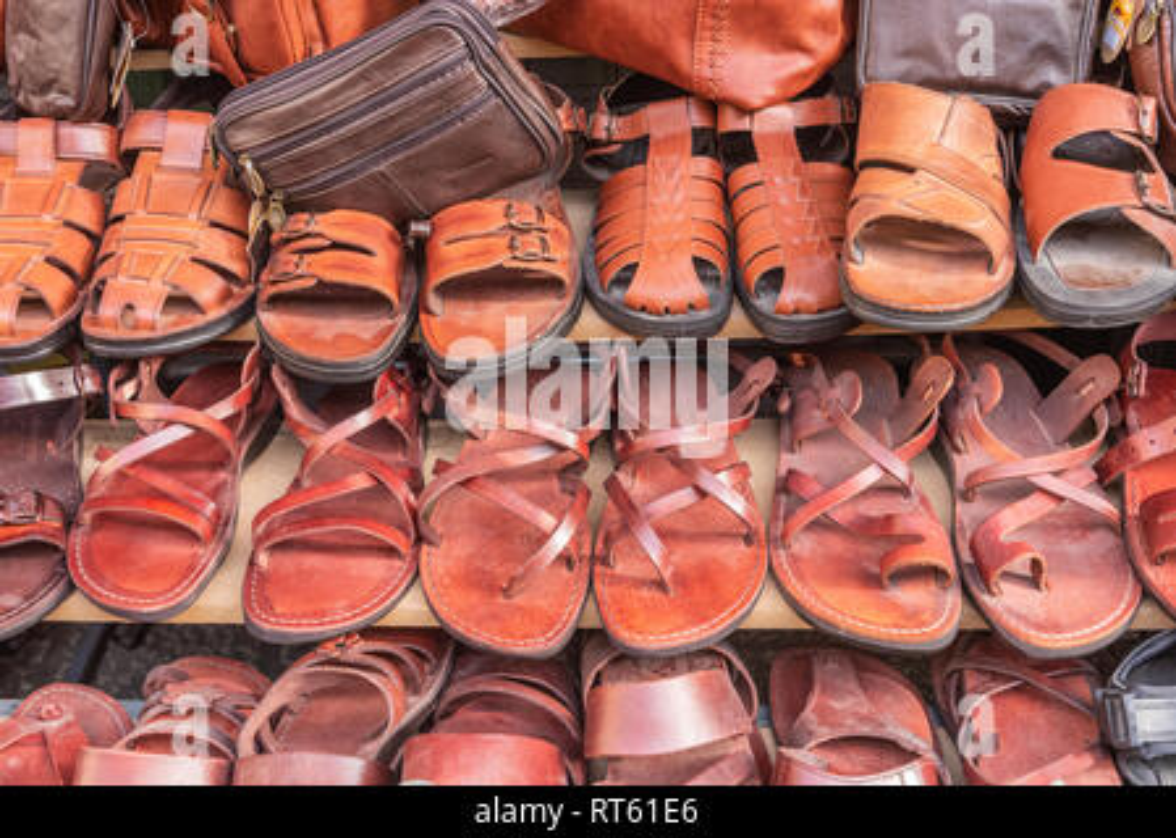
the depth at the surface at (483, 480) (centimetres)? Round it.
75 centimetres
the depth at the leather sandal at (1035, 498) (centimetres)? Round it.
74 centimetres
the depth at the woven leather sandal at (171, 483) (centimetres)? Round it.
78 centimetres
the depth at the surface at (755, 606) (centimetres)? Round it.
75 centimetres
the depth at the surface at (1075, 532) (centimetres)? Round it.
77 centimetres
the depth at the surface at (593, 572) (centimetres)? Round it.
76 centimetres
